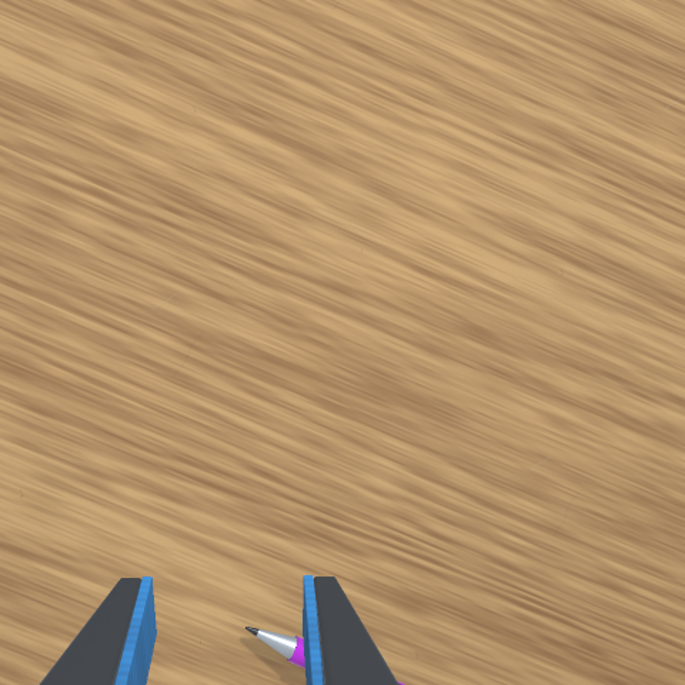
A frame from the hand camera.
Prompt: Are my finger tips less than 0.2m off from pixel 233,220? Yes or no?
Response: yes

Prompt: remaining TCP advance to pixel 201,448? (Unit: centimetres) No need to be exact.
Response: The forward offset of pixel 201,448 from the gripper's fingertips along the gripper's pointing direction is 12cm.

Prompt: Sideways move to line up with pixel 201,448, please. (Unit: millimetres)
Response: Relative to the jaws, the side-to-side position of pixel 201,448 is 18mm to the left.

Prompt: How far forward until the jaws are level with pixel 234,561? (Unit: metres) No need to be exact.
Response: Only counting the approach direction, pixel 234,561 is forward of the fingertip plane by 0.10m.

